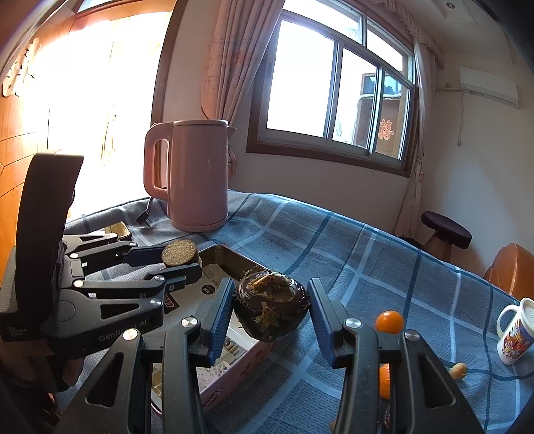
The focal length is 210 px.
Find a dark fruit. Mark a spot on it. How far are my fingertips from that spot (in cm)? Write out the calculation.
Where the fingertips would meet: at (271, 286), depth ≈ 12.9 cm
Dark fruit: at (271, 303), depth ≈ 9.8 cm
Forward = object depth − fingertip depth = 9.8 − 12.9 = -3.1 cm
Right of the fingertips ≈ 0.0 cm
Down from the fingertips ≈ 0.0 cm
Total distance = √(forward² + right² + down²) = √((-3.1)² + 0.0² + 0.0²) = 3.1 cm
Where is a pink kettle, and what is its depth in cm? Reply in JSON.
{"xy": [195, 193], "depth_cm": 38.7}
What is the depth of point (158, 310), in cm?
10.1
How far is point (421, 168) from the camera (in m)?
1.71
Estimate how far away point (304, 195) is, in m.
1.41
